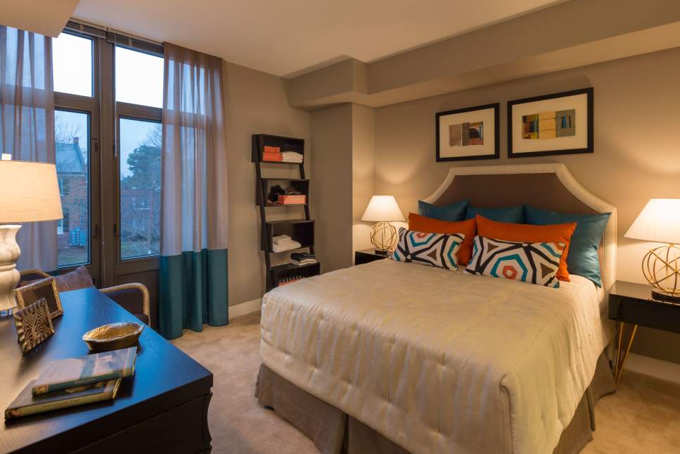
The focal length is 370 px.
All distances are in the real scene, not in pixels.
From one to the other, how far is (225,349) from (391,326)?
195cm

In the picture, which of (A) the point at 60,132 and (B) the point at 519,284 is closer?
(B) the point at 519,284

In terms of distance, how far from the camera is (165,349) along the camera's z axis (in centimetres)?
121

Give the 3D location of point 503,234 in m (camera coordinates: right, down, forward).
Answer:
(1.21, 0.05, 2.74)

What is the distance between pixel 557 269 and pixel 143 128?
3.45 metres

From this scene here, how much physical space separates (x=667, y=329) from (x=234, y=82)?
157 inches

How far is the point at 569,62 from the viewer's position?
278 centimetres

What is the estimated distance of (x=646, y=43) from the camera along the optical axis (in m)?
2.43

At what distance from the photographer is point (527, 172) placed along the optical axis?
3.13 metres

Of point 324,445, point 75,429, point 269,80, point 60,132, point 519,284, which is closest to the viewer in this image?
point 75,429

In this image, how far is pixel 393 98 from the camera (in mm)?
3856

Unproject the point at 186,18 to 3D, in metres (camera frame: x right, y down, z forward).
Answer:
(-1.16, -1.58, 2.80)

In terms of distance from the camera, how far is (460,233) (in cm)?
299

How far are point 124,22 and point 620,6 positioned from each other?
348 centimetres

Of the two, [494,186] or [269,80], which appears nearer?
[494,186]

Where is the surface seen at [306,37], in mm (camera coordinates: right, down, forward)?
(-284, -1598, 3119)

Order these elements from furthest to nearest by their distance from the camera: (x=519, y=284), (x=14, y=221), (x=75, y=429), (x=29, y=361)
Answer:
(x=519, y=284), (x=14, y=221), (x=29, y=361), (x=75, y=429)

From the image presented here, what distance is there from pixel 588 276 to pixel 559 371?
123cm

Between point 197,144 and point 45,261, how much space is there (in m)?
1.50

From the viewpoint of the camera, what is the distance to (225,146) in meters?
3.66

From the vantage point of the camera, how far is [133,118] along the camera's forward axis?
3206mm

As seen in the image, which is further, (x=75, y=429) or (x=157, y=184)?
(x=157, y=184)

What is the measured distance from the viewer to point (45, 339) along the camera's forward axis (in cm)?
128
